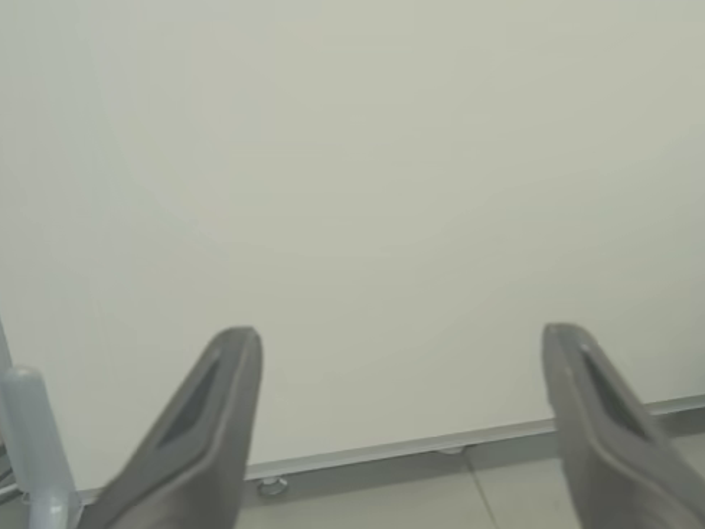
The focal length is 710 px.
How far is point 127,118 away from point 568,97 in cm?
43.4

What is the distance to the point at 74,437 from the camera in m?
0.78

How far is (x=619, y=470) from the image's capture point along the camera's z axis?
0.245ft

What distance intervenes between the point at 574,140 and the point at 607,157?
46mm

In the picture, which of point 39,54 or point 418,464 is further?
point 418,464

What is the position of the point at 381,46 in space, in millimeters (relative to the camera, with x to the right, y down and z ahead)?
(28, -206, 675)

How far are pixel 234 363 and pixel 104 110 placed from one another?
616mm

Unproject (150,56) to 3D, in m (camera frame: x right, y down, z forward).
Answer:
(-0.178, -0.184, 0.648)

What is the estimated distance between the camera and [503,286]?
79.4 cm

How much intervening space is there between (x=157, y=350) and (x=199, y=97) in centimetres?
26.9

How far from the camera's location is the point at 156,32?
2.104ft

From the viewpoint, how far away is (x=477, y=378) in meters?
0.84

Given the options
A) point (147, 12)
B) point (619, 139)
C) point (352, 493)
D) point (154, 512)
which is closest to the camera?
point (154, 512)

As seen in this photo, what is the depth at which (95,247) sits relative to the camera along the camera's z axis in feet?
2.31

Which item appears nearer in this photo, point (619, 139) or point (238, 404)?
point (238, 404)

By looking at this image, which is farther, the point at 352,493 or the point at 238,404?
the point at 352,493

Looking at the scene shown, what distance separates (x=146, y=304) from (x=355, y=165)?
256 mm

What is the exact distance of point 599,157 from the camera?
753 mm

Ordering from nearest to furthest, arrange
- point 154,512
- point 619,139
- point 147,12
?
point 154,512 → point 147,12 → point 619,139

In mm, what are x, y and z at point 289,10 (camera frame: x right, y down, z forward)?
(-56, -229, 651)

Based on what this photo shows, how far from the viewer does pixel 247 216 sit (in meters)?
0.72

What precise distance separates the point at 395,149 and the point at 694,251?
0.40m

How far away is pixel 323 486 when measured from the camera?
3.003 feet
